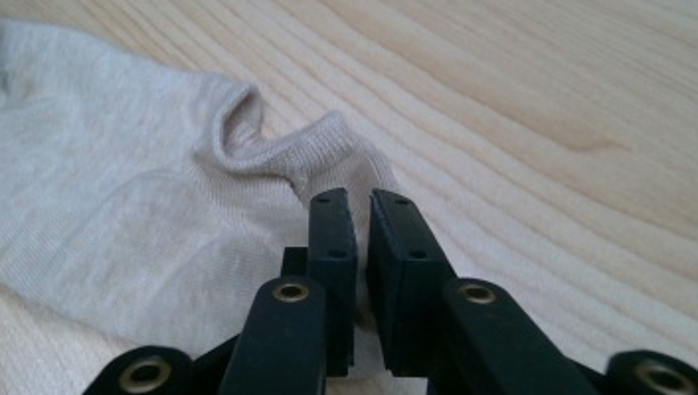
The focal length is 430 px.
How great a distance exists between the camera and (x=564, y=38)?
168mm

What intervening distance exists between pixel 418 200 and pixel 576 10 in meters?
0.113

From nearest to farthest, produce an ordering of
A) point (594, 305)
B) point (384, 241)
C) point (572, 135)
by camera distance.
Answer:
point (384, 241)
point (594, 305)
point (572, 135)

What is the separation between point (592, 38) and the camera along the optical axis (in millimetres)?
169

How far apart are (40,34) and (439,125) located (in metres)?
0.128

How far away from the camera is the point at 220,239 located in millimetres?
96

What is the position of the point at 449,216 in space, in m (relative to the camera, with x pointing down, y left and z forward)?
(0.005, -0.029, 0.125)

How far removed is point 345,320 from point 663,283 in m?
0.097

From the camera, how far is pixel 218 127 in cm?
11.1

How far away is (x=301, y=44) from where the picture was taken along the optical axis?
15.5 centimetres

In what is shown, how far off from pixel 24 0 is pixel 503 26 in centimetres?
18.2

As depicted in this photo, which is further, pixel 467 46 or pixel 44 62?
pixel 467 46

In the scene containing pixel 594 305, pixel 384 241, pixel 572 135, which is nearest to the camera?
pixel 384 241

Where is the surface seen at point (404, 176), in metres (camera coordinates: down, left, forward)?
(-0.006, -0.016, 0.128)

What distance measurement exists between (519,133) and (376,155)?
0.173ft

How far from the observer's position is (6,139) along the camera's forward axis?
105 mm

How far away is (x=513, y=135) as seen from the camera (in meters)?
0.142

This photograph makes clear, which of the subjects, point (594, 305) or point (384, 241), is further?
point (594, 305)

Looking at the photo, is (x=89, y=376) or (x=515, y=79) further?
(x=515, y=79)

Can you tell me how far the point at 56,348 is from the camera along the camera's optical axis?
9.5cm

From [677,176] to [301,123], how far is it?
11.8 cm

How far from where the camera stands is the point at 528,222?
0.126m

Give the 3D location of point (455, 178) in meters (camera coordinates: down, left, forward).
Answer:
(-0.006, -0.032, 0.132)
